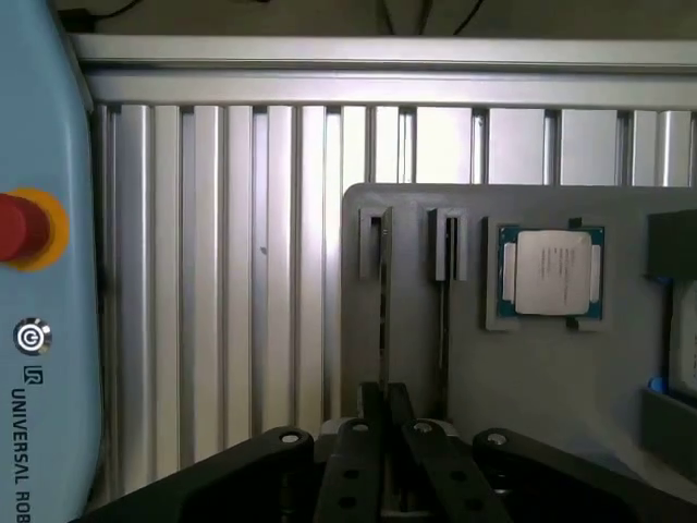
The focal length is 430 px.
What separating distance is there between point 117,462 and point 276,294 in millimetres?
131

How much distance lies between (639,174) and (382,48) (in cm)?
15.6

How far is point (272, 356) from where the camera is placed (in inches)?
9.37

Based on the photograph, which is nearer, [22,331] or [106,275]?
[22,331]

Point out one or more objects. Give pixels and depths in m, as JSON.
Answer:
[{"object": "grey tray", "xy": [469, 360], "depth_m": 0.227}]

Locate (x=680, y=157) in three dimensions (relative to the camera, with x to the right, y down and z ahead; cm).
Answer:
(18.3, -6.0, 23.3)

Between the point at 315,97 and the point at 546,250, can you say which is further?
the point at 315,97

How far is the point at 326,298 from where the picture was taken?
0.780ft

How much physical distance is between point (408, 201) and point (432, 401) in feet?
0.350

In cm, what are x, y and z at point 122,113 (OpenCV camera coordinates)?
(-12.4, -8.4, 23.4)

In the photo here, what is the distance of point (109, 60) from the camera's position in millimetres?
232

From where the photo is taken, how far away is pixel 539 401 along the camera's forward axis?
0.227m

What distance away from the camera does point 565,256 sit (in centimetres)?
21.2

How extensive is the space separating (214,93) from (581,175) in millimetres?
205

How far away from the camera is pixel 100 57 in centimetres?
23.1

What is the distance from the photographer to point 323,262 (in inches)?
9.33

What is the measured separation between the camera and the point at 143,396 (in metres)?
0.237

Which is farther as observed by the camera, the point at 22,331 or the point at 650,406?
the point at 650,406
